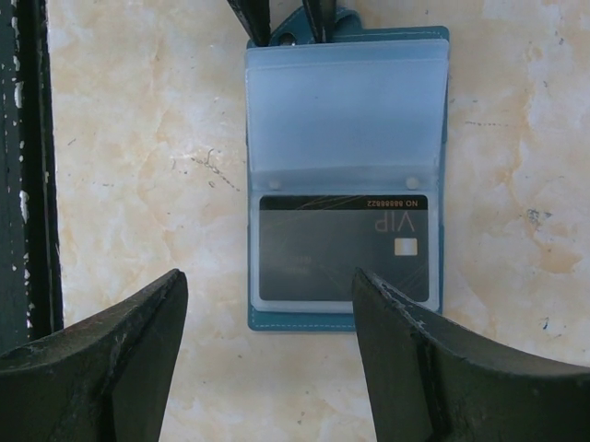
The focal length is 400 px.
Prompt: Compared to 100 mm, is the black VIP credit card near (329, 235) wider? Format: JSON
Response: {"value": false}

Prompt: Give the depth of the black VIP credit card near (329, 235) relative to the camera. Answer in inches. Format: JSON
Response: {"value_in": 7.9}

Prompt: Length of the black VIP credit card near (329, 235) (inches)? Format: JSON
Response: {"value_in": 3.4}

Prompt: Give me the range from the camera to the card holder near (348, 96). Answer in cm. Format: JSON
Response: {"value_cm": 19.3}

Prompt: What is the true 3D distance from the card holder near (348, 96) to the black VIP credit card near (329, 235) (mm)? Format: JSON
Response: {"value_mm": 69}

